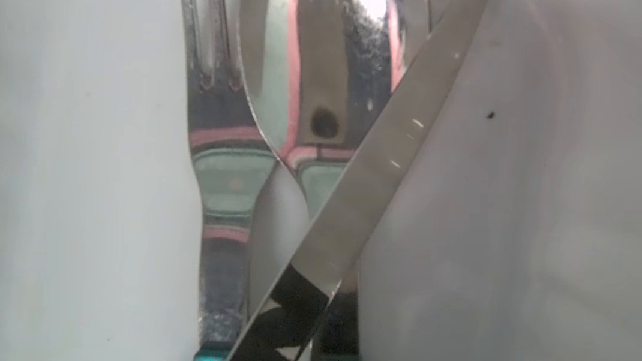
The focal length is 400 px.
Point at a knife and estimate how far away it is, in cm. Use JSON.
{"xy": [284, 325], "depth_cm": 8.7}
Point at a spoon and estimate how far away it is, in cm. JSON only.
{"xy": [336, 3], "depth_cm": 8.4}
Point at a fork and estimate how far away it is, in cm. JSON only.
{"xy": [231, 158], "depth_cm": 9.2}
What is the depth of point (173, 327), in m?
0.102
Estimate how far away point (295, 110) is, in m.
0.088
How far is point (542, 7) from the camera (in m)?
0.095
